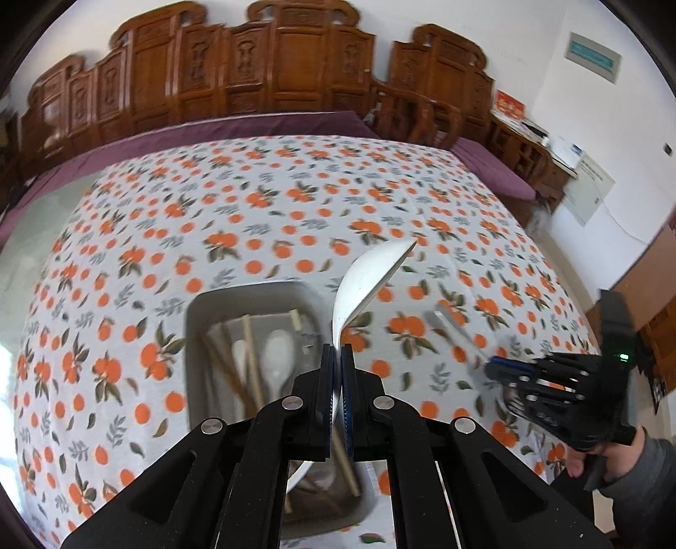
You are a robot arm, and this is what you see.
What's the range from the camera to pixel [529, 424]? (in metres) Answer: about 0.227 metres
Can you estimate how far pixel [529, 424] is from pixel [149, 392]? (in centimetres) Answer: about 43.5 centimetres
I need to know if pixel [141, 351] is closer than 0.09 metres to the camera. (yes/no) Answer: no
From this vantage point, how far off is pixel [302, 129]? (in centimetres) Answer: about 86.2 centimetres
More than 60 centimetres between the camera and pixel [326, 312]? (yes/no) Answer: no
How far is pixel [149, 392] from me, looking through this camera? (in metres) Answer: about 0.193 metres
